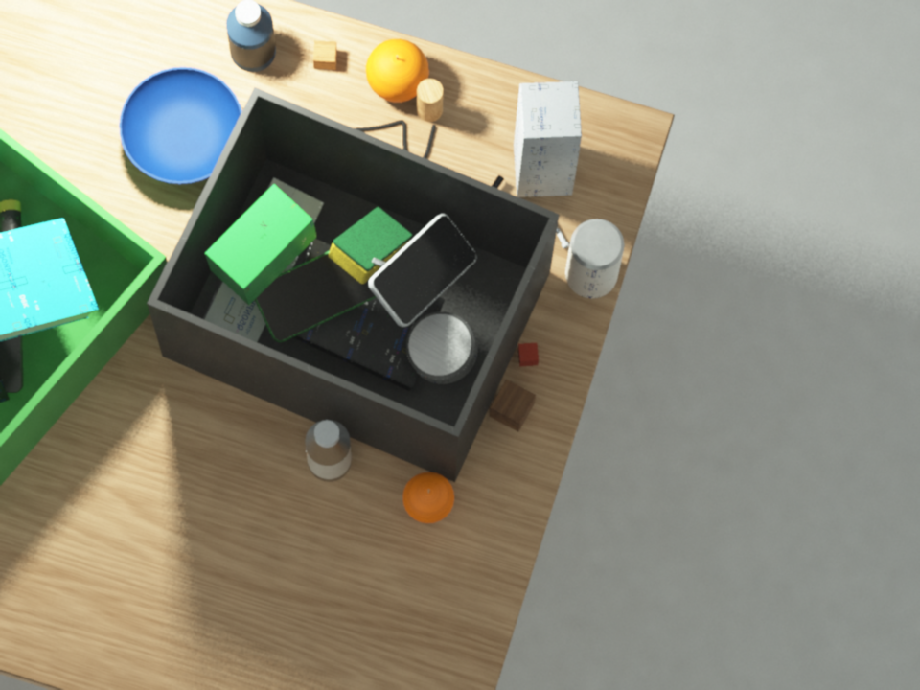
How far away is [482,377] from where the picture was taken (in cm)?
333.6

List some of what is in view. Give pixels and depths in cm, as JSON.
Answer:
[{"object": "cube", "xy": [512, 405], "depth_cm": 351.2}, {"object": "can", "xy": [594, 258], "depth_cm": 348.5}]

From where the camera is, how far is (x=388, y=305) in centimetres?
339.0

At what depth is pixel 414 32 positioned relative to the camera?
455.8 centimetres

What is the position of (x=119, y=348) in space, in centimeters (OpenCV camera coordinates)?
(-42.6, 0.4, 356.5)

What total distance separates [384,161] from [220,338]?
30.4 cm

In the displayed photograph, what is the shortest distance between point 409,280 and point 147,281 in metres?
0.328

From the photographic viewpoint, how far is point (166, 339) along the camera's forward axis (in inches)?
136.90

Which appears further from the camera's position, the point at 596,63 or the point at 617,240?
the point at 596,63

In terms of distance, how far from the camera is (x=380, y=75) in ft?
11.841

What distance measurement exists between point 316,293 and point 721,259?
1.150 m

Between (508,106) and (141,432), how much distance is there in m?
0.632

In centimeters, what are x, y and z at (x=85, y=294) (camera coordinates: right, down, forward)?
(-45.7, -6.1, 347.7)

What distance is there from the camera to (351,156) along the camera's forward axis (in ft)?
11.465

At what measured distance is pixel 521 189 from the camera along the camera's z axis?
360.6 centimetres

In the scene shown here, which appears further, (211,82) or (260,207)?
(211,82)

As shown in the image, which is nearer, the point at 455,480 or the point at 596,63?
the point at 455,480

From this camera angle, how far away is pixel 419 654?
3463 millimetres
